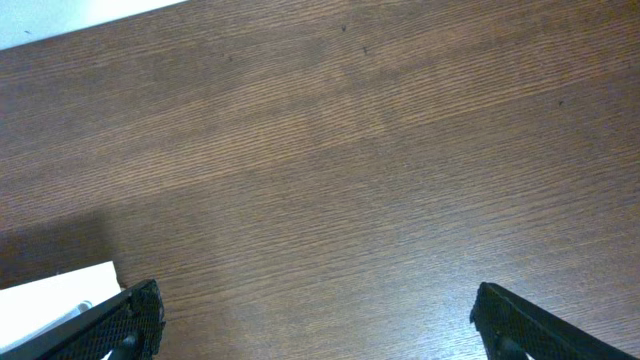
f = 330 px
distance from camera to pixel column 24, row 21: 0.26 metres
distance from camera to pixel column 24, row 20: 0.26 metres
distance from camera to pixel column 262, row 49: 0.27 metres
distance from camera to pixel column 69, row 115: 0.27 metres
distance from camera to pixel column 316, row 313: 0.26 metres
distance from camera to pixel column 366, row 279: 0.26 metres
